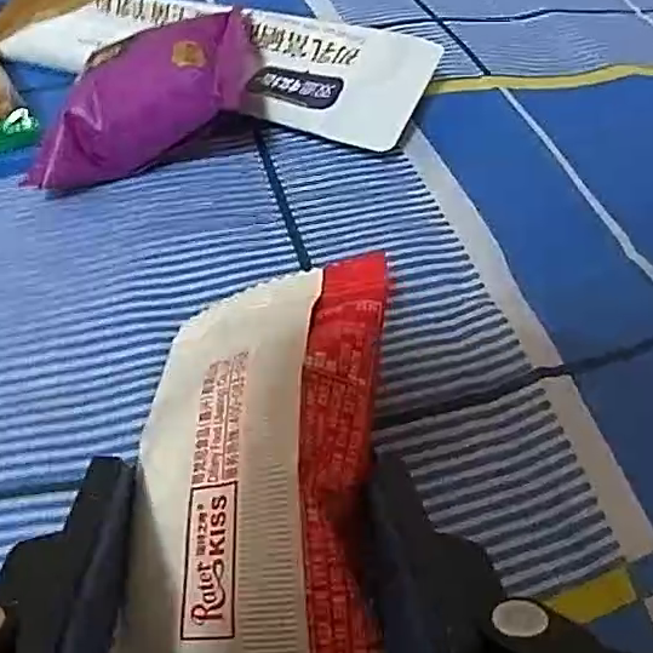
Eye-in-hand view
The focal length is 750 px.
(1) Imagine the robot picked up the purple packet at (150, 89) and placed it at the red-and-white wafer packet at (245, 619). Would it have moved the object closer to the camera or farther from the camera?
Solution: Closer.
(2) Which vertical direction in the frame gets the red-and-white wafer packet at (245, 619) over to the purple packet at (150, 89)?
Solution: Up.
